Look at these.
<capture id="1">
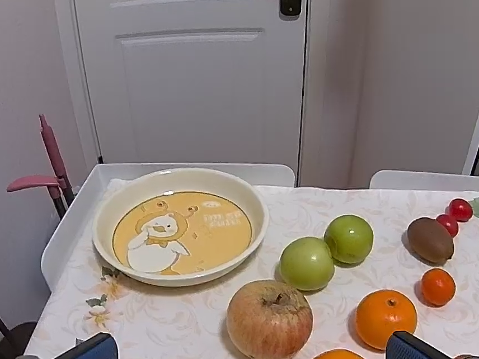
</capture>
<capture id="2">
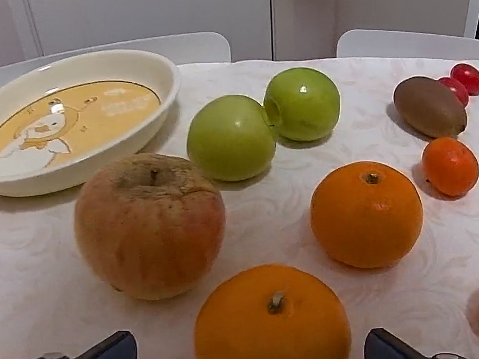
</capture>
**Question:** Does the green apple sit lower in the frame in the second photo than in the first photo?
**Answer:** no

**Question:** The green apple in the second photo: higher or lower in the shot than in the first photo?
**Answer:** higher

